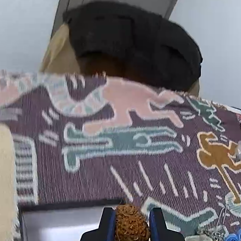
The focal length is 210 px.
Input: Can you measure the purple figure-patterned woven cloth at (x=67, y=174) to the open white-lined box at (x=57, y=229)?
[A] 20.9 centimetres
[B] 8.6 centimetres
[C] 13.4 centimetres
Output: B
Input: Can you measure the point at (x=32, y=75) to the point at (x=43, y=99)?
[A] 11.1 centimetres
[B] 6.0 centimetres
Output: B
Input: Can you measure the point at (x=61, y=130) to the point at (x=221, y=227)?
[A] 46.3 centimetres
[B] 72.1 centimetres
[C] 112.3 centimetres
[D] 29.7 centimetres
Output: D
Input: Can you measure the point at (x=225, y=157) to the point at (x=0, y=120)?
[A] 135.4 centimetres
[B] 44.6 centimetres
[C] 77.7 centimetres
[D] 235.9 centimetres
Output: B
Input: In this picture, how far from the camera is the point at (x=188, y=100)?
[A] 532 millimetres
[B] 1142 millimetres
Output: A
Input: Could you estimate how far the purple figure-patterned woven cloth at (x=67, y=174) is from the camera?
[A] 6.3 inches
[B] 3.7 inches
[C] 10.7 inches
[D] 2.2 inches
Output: C
